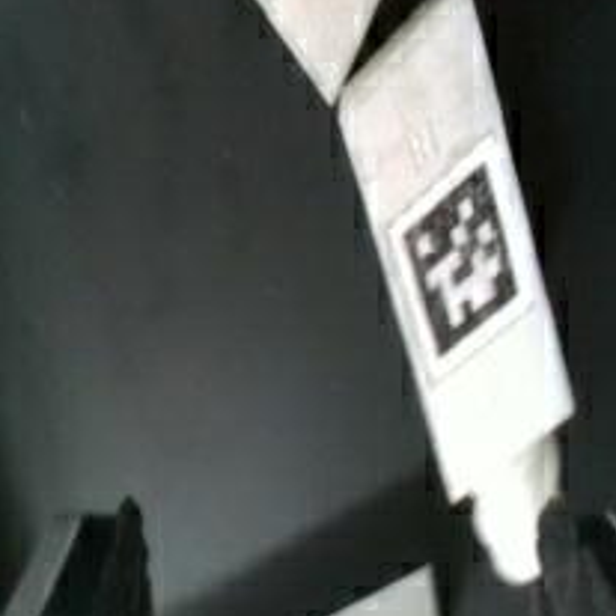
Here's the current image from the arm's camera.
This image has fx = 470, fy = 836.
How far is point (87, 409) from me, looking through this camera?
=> 15.9 cm
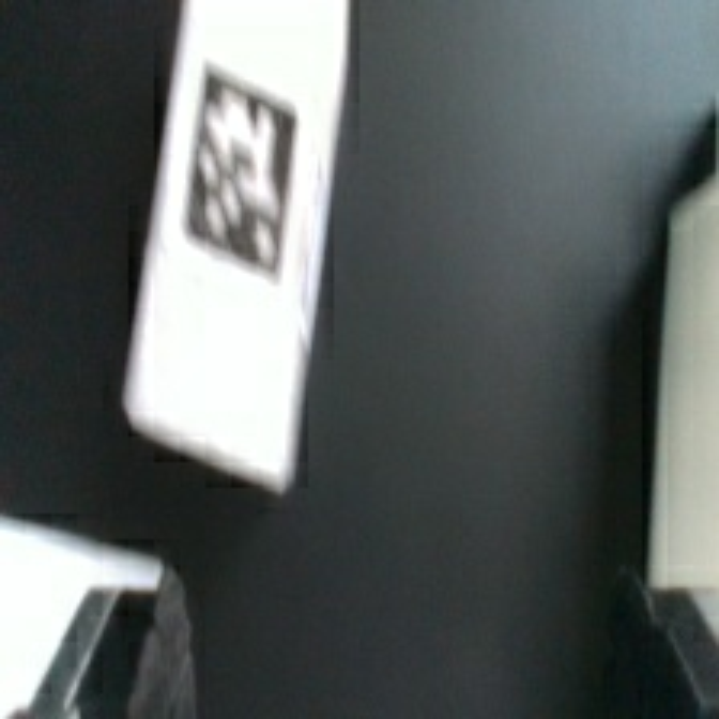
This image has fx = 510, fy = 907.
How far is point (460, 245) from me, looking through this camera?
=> 13.7 cm
